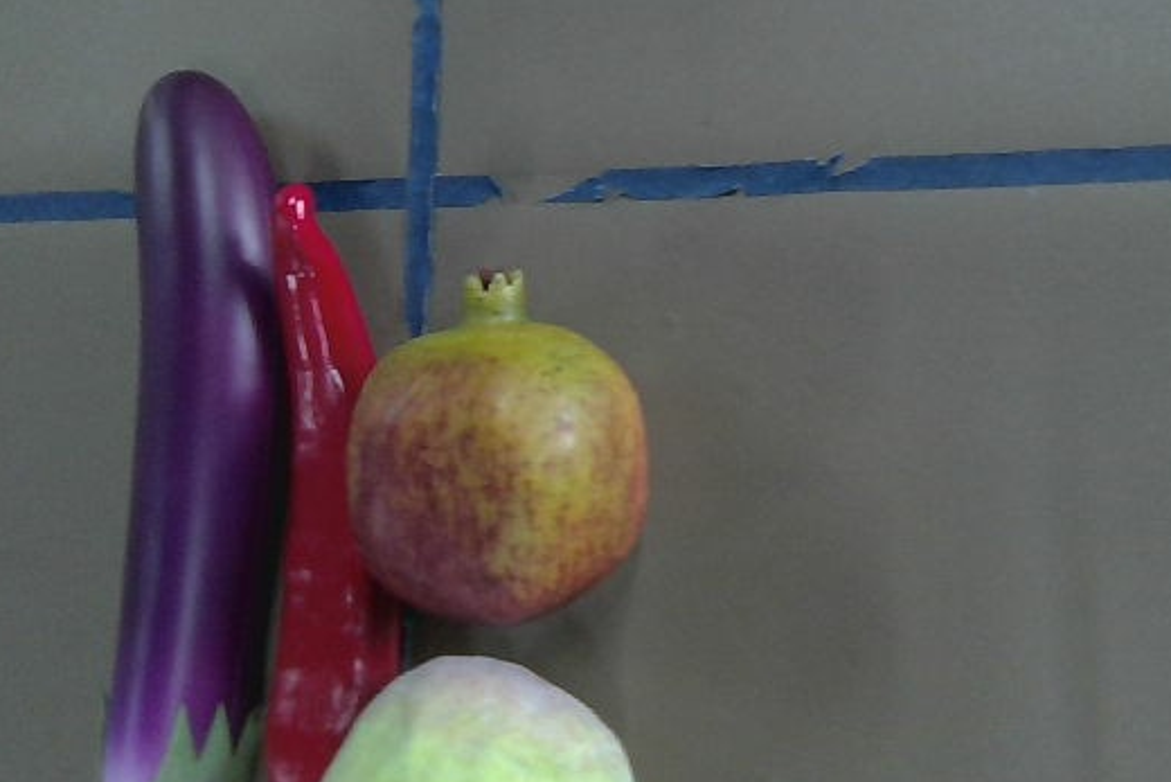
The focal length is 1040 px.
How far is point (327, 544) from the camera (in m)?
0.290
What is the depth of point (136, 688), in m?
0.284
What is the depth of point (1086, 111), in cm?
29.4
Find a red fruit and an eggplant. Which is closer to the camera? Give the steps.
Red fruit: at (498, 429), depth ~ 24.4 cm
Eggplant: at (208, 485), depth ~ 29.2 cm
Depths: 24.4 < 29.2
Closer to the camera: red fruit
